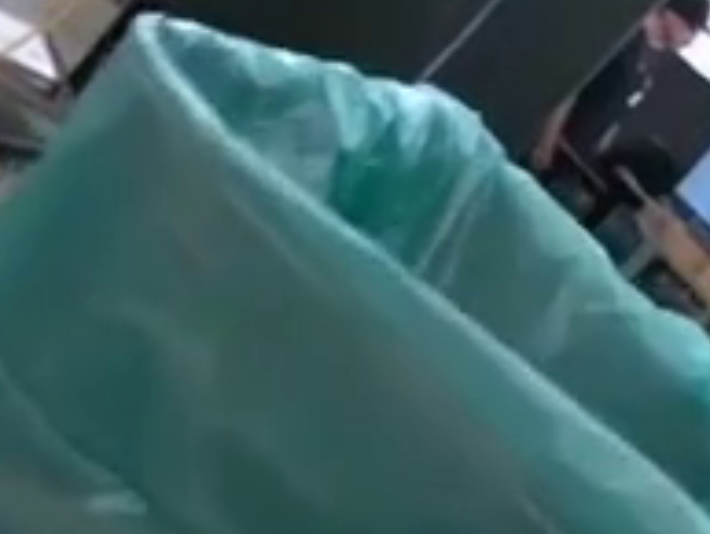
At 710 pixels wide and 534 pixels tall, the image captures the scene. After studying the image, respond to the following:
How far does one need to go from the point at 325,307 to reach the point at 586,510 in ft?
0.099

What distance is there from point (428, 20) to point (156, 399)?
370.2 cm

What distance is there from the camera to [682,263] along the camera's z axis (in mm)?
2748

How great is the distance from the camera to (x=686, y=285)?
2.775 m

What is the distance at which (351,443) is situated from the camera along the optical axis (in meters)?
0.110

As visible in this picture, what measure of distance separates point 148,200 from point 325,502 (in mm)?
33

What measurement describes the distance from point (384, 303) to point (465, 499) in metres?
0.019

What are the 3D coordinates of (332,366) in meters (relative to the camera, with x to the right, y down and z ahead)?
(-0.002, 0.009, 0.111)

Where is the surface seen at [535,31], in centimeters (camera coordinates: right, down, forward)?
(53.2, -67.7, 358.5)

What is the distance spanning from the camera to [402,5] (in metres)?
3.721

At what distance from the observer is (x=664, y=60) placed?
3910 millimetres

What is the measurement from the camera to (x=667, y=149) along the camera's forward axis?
396.6 cm

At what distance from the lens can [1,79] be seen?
2.883m

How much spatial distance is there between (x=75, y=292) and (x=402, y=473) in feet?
0.121

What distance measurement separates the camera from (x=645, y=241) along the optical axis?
2865mm

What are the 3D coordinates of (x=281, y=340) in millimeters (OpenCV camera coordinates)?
(-7, 7, 112)

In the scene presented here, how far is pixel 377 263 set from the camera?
11.1 cm
